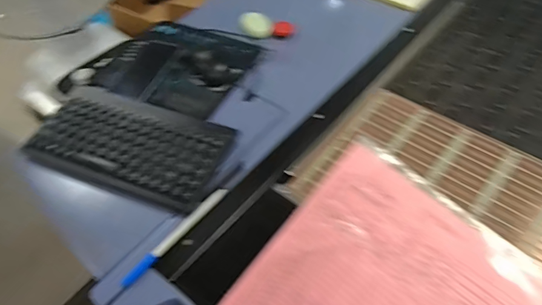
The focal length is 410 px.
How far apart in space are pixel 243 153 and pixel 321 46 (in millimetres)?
291

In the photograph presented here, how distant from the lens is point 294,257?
0.357m

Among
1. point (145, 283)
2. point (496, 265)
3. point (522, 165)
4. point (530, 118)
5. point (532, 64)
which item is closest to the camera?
point (496, 265)

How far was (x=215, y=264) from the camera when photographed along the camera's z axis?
0.518 m

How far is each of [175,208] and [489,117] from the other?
0.481 meters

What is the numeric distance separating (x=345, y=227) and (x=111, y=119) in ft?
1.380

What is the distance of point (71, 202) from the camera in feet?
1.925

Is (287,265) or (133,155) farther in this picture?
(133,155)

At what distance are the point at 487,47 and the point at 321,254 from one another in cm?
57.7

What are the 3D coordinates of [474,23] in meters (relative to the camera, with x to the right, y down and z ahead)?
(0.374, -0.234, 0.781)

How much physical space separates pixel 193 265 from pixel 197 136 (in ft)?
0.617

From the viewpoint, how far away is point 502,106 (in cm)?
64.5

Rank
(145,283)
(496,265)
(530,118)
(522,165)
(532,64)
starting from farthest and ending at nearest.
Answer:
(532,64), (530,118), (522,165), (145,283), (496,265)

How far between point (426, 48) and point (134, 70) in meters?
0.512

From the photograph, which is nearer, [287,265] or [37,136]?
[287,265]

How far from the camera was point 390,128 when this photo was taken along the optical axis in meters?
0.618

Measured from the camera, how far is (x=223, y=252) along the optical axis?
52.3 centimetres

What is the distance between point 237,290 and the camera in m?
0.351

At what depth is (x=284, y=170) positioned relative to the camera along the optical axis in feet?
1.913

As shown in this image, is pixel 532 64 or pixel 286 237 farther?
pixel 532 64

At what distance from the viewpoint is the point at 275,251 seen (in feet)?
1.173

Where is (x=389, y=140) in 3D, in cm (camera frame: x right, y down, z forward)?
(17.3, -1.6, 60.4)

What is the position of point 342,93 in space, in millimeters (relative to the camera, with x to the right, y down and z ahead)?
(116, -94, 677)
